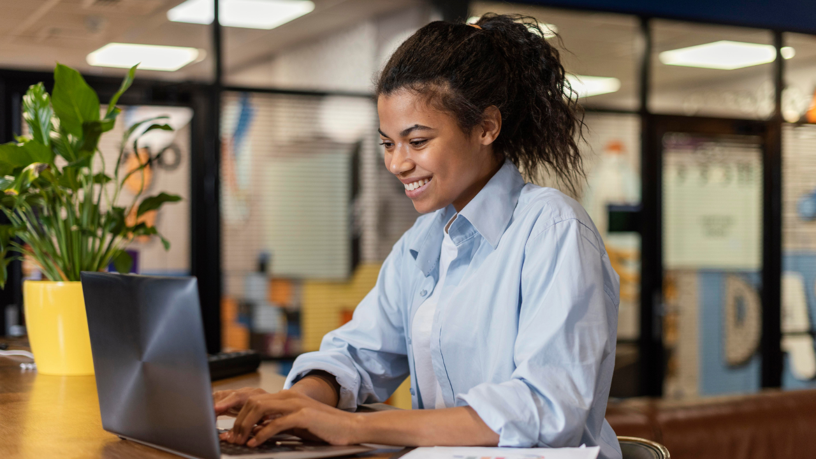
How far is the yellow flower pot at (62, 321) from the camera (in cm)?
170.9
